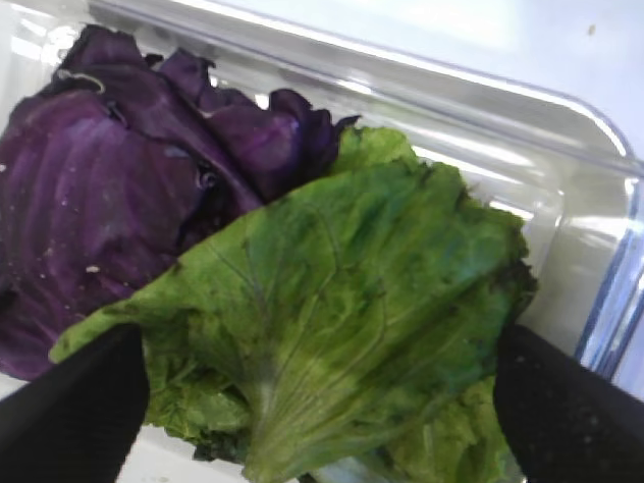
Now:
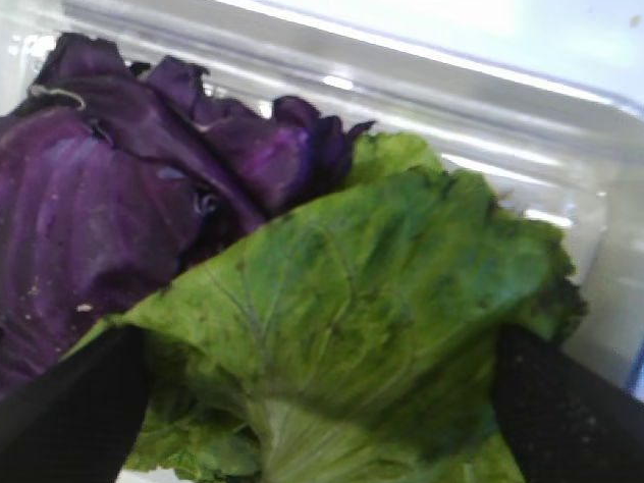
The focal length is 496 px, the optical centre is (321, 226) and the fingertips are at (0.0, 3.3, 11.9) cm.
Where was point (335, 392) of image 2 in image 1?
[318, 355]
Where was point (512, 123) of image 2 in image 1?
[482, 122]
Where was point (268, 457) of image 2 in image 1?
[258, 423]
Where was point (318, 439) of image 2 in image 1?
[302, 403]
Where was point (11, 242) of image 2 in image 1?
[31, 209]
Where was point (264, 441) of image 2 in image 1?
[255, 406]
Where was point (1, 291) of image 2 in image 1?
[19, 254]
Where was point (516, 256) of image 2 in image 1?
[478, 239]
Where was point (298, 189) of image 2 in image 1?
[289, 171]
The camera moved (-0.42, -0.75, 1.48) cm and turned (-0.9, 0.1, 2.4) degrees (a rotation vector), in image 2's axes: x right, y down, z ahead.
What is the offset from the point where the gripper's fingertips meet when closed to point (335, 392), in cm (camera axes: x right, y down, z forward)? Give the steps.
Same point in image 1: (318, 355)
Lens distortion: small
Corrected for the turn = (318, 355) rotated by (0.9, -0.1, -2.4) degrees = (322, 347)
Parallax in y = 347 - 392 = -45 px
Pixels from centre = 347 - 226 = 121 px
Depth = (focal length * move down - pixels from centre * move ahead) / parallax = (496 * (-0.75) - 121 * 1.48) / (-45) = (-372 - 179.08) / (-45) = -551.08 / (-45) = 12.2 cm
Right of the camera = (x - centre x) * depth / focal length = (335 - 321) * 12.2 / 496 = 0.3 cm
Down from the camera = (y - centre y) * depth / focal length = (392 - 226) * 12.2 / 496 = 4.1 cm
Offset = (right, down, depth) - fingertips = (0.3, 4.1, 12.2) - (0.0, 3.3, 11.9) = (0.3, 0.8, 0.3) cm
Between the fingers? yes
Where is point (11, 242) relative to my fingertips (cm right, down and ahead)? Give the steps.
Same point in image 1: (31, 209)
Lens distortion: small
Corrected for the turn = (31, 209) rotated by (0.9, -0.1, -2.4) degrees = (29, 213)
Parallax in y = 213 - 242 = -29 px
Pixels from centre = 213 - 226 = -13 px
Depth = (focal length * move down - pixels from centre * move ahead) / parallax = (496 * (-0.75) - (-13) * 1.48) / (-29) = (-372 - (-19.24)) / (-29) = -352.76 / (-29) = 12.2 cm
Right of the camera = (x - centre x) * depth / focal length = (11 - 321) * 12.2 / 496 = -7.6 cm
Down from the camera = (y - centre y) * depth / focal length = (242 - 226) * 12.2 / 496 = 0.4 cm
Offset = (right, down, depth) - fingertips = (-7.6, 0.4, 12.2) - (0.0, 3.3, 11.9) = (-7.6, -2.9, 0.3) cm
Between the fingers? no
